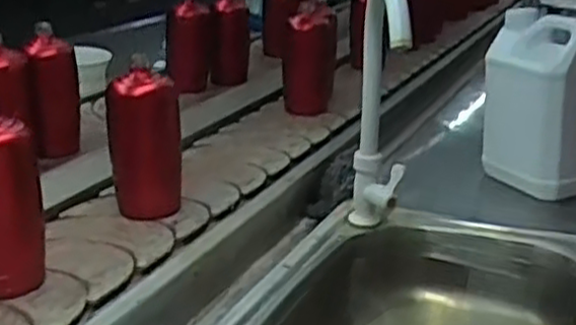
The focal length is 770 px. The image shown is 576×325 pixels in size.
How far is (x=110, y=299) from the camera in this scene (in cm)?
74.0

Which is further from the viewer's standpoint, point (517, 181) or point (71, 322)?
point (517, 181)

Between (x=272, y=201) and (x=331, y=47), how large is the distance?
67.3 centimetres

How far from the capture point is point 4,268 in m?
0.726

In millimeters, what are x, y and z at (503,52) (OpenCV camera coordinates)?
(275, -140, 984)

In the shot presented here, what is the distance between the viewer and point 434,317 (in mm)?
883

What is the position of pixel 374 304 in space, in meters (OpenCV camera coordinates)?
(0.101, 0.164, 0.894)

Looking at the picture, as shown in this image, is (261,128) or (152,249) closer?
(152,249)

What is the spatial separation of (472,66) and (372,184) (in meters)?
1.078

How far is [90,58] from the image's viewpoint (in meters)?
1.531

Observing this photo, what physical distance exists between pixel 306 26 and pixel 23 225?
0.775 m

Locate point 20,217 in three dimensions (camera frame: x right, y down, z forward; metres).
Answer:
(-0.252, 0.052, 0.728)

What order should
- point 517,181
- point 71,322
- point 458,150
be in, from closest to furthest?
point 71,322
point 517,181
point 458,150

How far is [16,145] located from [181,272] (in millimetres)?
198

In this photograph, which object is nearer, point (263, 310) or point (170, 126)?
point (263, 310)

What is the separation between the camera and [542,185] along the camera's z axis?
1.005 meters

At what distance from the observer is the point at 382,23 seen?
93.3cm

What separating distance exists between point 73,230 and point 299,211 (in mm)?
300

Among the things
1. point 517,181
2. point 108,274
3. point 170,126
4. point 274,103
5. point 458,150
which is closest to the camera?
point 108,274

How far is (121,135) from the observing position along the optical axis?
2.977 ft

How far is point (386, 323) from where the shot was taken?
89.8cm

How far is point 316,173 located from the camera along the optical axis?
3.469 feet

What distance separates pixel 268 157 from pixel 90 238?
331 millimetres
